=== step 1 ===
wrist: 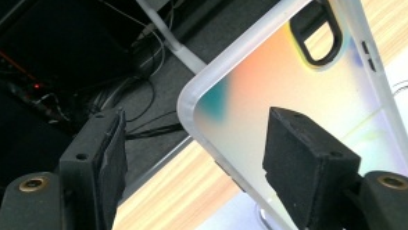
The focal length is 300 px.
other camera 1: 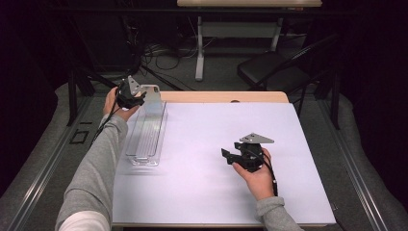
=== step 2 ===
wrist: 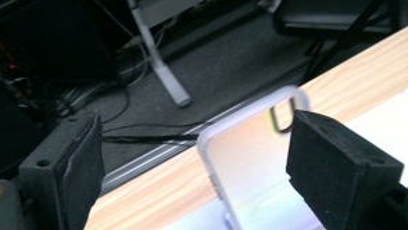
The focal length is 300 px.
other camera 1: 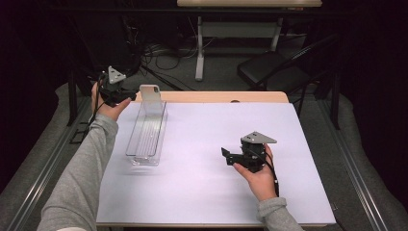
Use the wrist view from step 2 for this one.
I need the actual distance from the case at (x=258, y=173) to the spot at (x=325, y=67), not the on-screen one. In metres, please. 0.87 m
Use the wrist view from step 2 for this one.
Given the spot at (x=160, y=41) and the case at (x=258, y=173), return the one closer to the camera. The case at (x=258, y=173)
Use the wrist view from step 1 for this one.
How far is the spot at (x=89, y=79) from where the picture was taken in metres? 1.63 m
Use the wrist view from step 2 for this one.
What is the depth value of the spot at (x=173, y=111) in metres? 1.41 m
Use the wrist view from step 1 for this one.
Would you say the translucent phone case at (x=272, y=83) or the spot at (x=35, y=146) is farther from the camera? The spot at (x=35, y=146)
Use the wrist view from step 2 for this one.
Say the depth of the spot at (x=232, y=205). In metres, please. 0.21 m
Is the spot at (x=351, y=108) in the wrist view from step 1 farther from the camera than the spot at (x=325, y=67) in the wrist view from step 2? No
